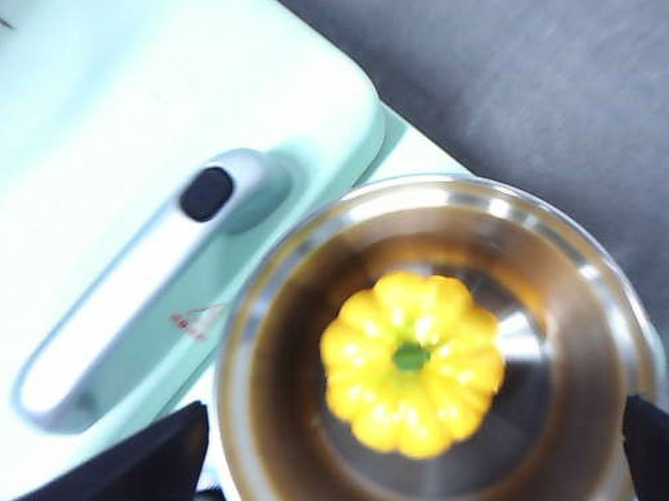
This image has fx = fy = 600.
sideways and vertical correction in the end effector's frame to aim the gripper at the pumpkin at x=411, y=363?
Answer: Left: 0.2 centimeters; down: 4.9 centimeters
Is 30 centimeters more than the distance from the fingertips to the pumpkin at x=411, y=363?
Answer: Yep
